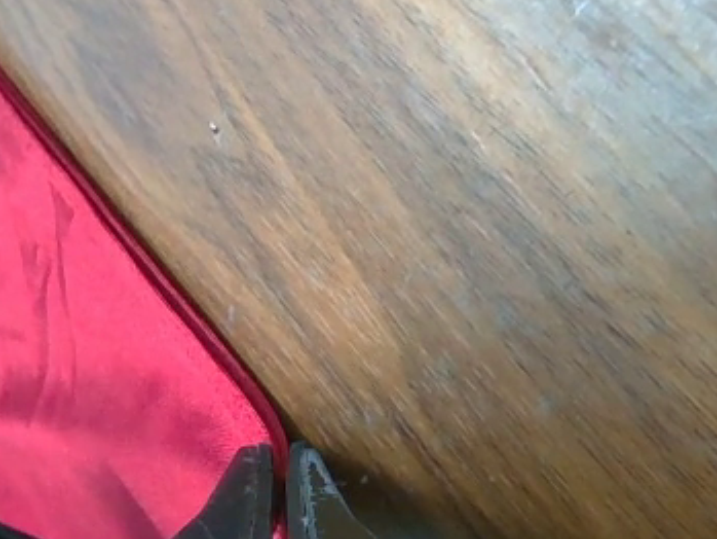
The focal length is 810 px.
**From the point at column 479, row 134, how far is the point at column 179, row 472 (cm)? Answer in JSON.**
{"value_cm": 12.5}

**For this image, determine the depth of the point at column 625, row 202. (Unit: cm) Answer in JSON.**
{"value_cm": 8.7}

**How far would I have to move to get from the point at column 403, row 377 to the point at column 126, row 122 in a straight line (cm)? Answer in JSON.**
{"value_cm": 8.6}

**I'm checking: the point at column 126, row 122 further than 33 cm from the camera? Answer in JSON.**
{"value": false}

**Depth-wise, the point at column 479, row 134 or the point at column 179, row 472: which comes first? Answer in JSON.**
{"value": "point at column 479, row 134"}

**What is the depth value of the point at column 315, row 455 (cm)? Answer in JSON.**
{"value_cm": 13.3}

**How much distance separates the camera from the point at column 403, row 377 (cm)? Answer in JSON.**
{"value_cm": 12.1}

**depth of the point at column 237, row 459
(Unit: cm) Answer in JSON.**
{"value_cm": 13.1}

